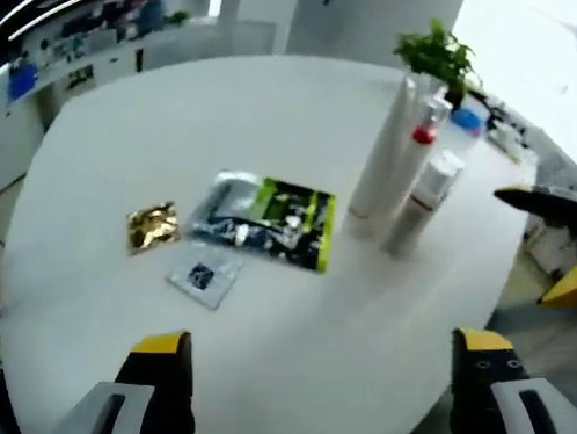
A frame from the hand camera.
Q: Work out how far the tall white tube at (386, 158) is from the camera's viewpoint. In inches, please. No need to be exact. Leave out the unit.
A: 8
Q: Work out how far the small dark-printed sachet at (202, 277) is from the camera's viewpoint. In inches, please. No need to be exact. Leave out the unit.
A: 9
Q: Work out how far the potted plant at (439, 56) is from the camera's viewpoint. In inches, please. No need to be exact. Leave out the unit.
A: 27
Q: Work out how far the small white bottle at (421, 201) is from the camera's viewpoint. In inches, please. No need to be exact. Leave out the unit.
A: 8
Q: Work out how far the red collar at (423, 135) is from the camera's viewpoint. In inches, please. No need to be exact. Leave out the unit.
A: 8
